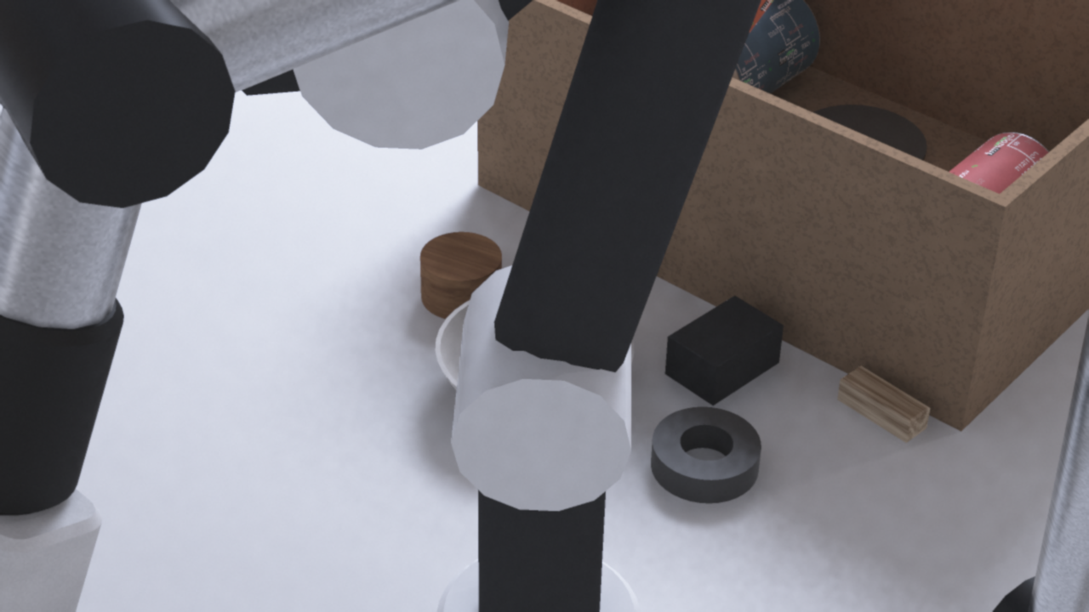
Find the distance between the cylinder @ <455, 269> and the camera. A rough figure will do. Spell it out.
one hundred thirty centimetres

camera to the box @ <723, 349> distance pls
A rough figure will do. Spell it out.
one hundred twenty-four centimetres

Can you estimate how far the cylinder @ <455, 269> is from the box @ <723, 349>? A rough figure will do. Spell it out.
nineteen centimetres

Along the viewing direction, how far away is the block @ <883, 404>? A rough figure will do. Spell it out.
one hundred twenty-two centimetres

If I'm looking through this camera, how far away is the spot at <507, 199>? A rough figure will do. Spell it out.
one hundred forty-two centimetres

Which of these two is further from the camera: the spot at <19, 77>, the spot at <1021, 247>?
the spot at <1021, 247>

